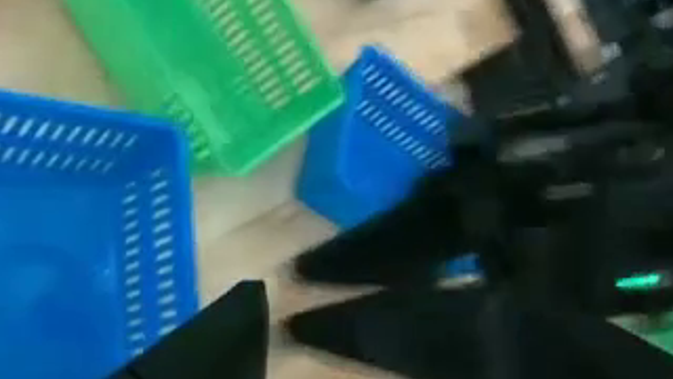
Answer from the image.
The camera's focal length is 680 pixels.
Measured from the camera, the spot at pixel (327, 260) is 0.310 m away.
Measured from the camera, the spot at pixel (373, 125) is 0.511 m away.
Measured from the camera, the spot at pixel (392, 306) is 0.260 m away.
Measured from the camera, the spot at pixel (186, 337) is 0.082 m away.
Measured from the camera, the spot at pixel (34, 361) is 0.309 m away.
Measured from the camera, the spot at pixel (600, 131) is 0.228 m away.
